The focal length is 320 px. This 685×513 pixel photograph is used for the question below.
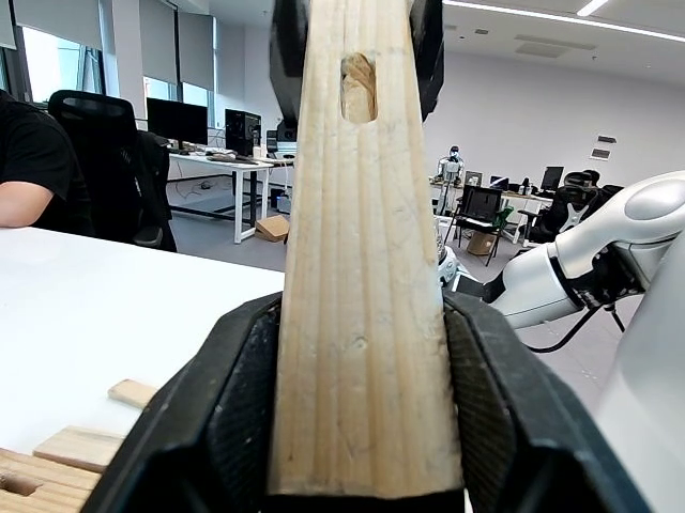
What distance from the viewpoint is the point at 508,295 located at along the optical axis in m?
0.366

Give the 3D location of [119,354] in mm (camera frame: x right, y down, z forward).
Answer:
(-325, 107, 452)

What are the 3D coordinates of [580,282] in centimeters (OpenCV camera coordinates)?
(23.0, 0.5, 33.1)

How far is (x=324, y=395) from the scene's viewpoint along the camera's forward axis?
0.067 metres

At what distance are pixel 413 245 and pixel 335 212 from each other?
22 millimetres

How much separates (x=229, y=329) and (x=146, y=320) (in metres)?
0.566

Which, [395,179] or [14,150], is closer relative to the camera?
[395,179]

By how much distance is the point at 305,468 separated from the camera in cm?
6.3

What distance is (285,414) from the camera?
67mm

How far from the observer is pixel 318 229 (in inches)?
3.19

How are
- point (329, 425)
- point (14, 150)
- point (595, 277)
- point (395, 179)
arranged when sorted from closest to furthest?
point (329, 425) < point (395, 179) < point (595, 277) < point (14, 150)

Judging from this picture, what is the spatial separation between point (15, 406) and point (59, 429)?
0.223ft

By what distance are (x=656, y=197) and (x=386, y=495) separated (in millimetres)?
355

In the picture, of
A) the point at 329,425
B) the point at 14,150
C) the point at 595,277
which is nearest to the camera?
the point at 329,425

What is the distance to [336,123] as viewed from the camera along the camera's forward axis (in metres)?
0.093

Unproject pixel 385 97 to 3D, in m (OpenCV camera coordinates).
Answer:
(0.009, -0.052, 0.095)

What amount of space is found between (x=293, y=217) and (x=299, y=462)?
0.184ft

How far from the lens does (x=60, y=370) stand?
16.11 inches

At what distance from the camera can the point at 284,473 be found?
6.3 cm

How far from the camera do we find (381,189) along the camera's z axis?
0.277ft

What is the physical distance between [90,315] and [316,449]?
618 millimetres

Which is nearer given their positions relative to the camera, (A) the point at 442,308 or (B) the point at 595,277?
(A) the point at 442,308

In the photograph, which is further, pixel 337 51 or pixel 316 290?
pixel 337 51
